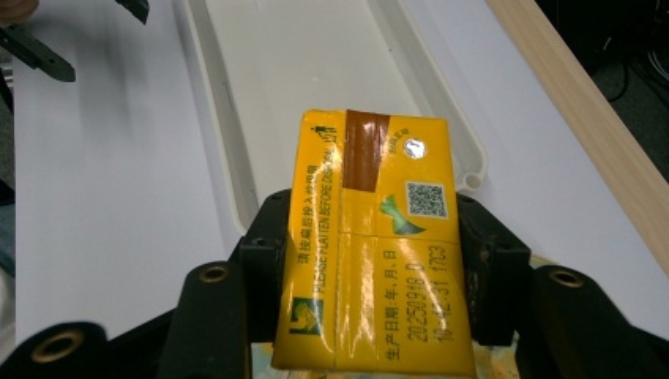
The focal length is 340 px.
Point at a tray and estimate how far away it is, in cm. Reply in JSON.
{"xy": [295, 56], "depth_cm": 34.2}
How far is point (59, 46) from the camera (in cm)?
33.0
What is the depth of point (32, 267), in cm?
25.2
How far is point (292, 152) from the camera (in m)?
0.301
